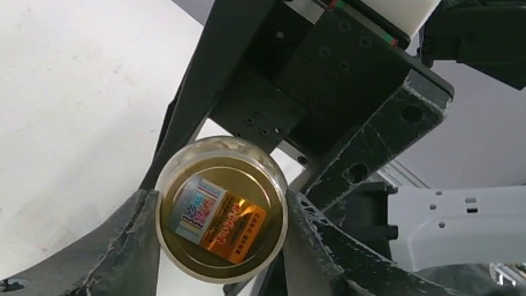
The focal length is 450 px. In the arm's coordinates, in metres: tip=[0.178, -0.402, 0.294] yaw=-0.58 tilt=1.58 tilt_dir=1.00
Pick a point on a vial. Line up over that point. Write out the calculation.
Vial: at (221, 207)
Where the gripper would land: (224, 200)
Offset right in the picture ≈ -0.008 m
Offset up in the picture ≈ -0.011 m
Picture right, in the arm's axes = (cos(yaw), sin(yaw)) = (cos(-0.58), sin(-0.58)) = (0.836, -0.548)
Picture up, in the arm's axes = (-sin(yaw), cos(yaw)) = (0.548, 0.836)
Move = offset right · picture right + offset up · picture up = -0.008 · (0.836, -0.548) + (-0.011) · (0.548, 0.836) = (-0.013, -0.005) m
New position = tip + move = (0.178, -0.402) + (-0.013, -0.005) = (0.165, -0.407) m
Distance to move = √((-0.013)² + (-0.005)²) = 0.014 m
Already lined up (within 0.02 m)? 0.014 < 0.02, so yes
